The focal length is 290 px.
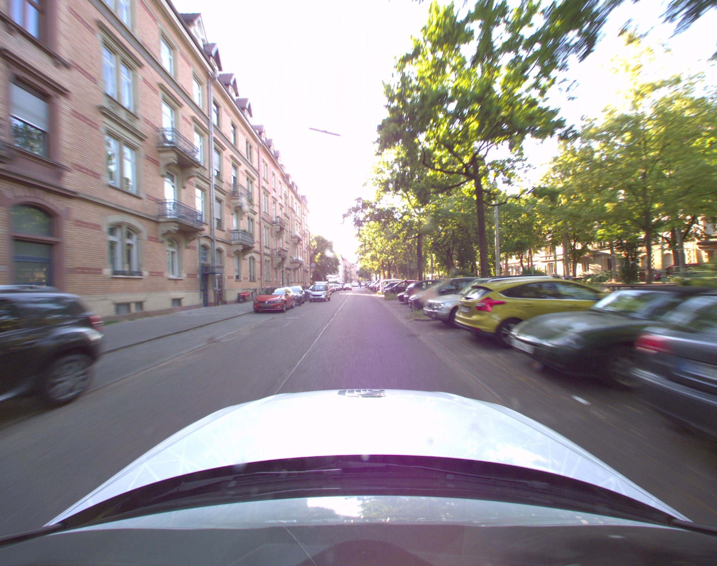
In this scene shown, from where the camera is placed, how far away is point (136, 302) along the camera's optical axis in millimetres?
12641

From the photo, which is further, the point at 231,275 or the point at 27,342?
the point at 231,275

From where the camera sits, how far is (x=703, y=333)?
2.17 meters

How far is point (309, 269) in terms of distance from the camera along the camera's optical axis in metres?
56.4

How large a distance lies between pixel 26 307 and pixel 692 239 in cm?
4988

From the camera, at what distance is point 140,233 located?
42.9 ft

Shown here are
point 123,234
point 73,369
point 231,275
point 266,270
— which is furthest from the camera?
point 266,270

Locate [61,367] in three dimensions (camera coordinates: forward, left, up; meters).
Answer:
(3.93, 4.06, -1.14)

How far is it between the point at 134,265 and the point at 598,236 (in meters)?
33.1

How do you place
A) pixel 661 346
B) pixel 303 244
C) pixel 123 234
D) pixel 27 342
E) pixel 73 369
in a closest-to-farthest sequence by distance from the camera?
pixel 661 346
pixel 27 342
pixel 73 369
pixel 123 234
pixel 303 244

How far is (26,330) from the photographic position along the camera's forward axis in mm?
3607

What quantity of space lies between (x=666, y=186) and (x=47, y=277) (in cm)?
2449

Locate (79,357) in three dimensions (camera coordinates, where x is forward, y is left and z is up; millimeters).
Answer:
(4228, 4106, -1077)

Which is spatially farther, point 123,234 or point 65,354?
point 123,234

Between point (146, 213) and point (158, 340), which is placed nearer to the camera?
point (158, 340)

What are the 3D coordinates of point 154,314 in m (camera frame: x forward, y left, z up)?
(13.63, 9.65, -1.47)

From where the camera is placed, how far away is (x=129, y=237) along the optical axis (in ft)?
42.7

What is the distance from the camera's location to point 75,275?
9.97 metres

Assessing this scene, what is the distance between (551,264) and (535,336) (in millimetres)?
66221

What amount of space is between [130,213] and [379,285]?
2955 centimetres

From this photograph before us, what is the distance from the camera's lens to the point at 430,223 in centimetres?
2027

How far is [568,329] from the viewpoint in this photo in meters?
4.15

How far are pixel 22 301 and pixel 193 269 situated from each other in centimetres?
1450
